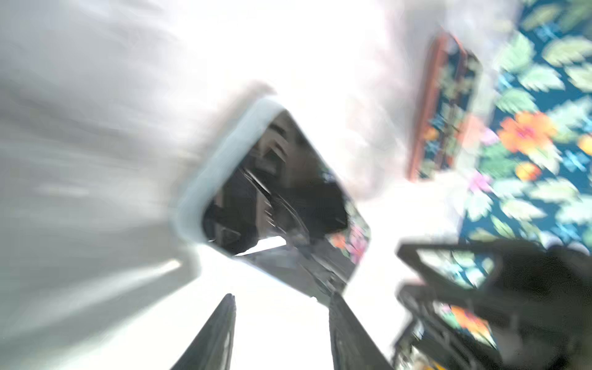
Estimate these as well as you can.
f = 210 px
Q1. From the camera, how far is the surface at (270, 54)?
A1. 10.1cm.

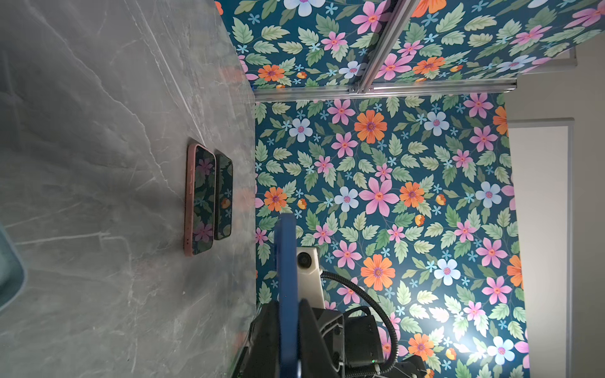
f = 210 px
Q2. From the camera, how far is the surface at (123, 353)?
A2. 18.5cm.

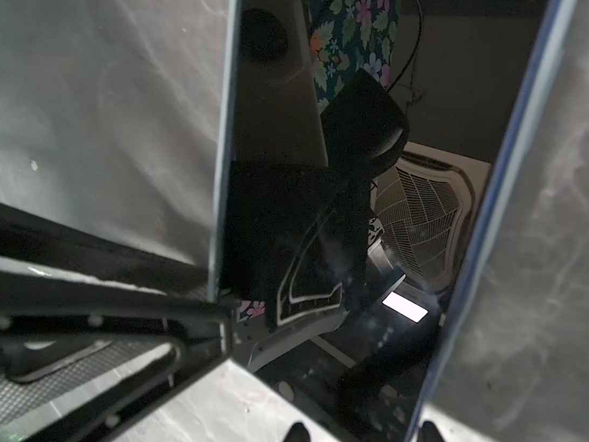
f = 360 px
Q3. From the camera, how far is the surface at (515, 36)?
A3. 6.8cm.

